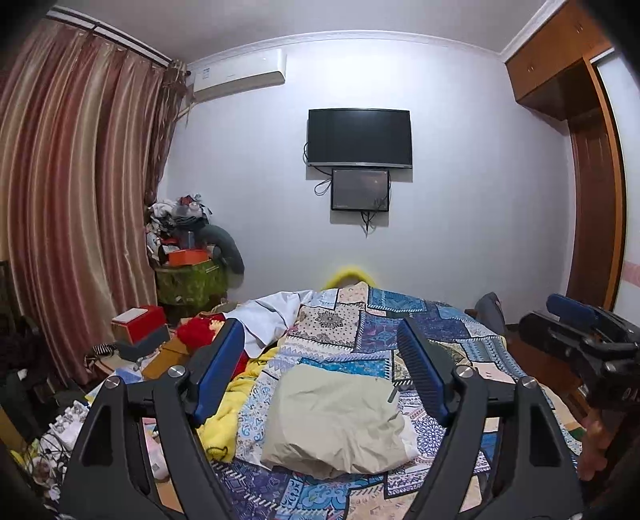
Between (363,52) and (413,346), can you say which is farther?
(363,52)

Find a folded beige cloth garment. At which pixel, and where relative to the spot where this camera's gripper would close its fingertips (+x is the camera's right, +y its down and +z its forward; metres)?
[332,424], offset (0.022, 0.275, 0.250)

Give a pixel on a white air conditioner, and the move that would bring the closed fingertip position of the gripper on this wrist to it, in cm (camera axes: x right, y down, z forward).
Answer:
[240, 80], offset (-66.3, -149.7, 142.9)

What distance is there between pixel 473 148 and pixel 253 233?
73.85 inches

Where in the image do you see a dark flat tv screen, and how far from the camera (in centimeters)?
(359, 136), 156.5 centimeters

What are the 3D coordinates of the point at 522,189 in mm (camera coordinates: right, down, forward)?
(1674, -573, 1471)

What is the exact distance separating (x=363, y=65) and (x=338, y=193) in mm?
1128

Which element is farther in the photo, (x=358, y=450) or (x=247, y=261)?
(x=247, y=261)

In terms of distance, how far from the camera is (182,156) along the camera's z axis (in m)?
1.869

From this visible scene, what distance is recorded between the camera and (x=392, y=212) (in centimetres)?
169.8

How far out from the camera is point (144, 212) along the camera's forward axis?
1652 millimetres

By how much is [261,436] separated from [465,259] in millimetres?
1810

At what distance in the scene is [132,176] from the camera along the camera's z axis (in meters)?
1.406

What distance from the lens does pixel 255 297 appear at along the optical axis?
198.2cm

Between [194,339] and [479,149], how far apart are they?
2.132 metres

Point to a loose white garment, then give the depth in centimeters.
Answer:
[268, 316], 90.5 centimeters

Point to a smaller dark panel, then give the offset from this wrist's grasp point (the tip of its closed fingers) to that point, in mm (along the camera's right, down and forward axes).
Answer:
(360,190), offset (272, -497, 1501)

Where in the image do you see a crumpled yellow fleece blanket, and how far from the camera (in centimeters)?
(224, 424), 35.8 centimeters

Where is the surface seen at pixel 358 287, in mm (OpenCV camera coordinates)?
(167, 133, 1093)

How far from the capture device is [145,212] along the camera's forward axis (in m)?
1.652

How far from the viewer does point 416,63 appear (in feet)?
4.682

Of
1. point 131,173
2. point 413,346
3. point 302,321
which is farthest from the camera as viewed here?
point 131,173

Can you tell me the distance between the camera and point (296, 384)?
1.540 feet
